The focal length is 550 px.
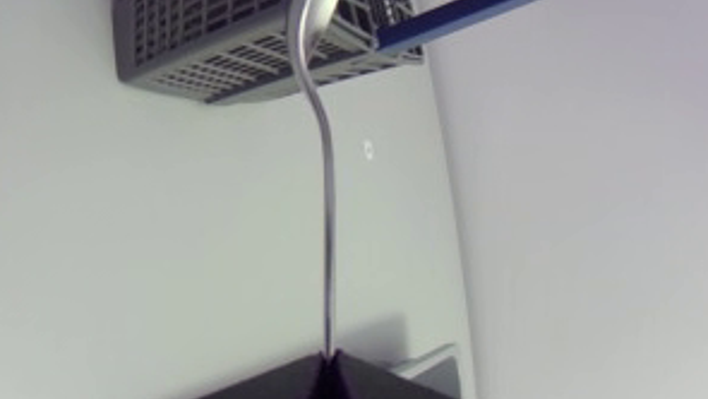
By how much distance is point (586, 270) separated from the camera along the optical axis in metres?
0.698

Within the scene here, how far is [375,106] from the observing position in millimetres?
572

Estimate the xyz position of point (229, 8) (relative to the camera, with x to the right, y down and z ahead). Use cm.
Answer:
(-5.6, -8.6, 23.1)

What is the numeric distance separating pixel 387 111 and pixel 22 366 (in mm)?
475

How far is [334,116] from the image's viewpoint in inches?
19.04

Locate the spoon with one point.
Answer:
(330,130)

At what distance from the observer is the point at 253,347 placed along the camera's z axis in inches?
13.02

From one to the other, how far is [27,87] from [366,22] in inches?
6.52

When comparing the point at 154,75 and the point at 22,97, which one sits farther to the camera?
the point at 154,75

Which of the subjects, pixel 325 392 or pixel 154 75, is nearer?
pixel 325 392

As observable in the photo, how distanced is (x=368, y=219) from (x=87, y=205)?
1.015 feet

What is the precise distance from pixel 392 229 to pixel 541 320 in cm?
31.2

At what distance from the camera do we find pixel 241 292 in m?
0.330

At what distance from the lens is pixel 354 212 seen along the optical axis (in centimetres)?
48.5

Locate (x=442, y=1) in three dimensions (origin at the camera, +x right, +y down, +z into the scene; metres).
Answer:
(0.136, -0.302, 0.786)

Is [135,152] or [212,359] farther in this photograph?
[212,359]

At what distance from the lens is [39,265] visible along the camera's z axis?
0.683 feet

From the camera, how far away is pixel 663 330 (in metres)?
0.646
